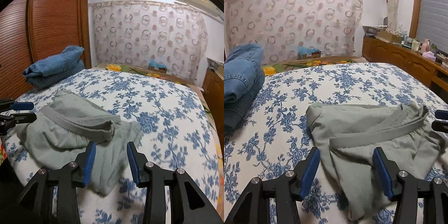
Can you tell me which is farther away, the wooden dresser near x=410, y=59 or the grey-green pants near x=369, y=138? wooden dresser
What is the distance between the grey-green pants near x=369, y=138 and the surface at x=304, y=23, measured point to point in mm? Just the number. 2007
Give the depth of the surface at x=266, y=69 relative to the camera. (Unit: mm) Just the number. 1075
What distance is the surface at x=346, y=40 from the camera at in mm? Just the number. 1853
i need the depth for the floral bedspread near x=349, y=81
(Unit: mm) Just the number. 321
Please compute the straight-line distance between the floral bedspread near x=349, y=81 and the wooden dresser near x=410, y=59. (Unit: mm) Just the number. 1333
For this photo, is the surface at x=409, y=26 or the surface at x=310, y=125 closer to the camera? surface at x=310, y=125
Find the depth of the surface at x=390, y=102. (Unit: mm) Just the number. 258
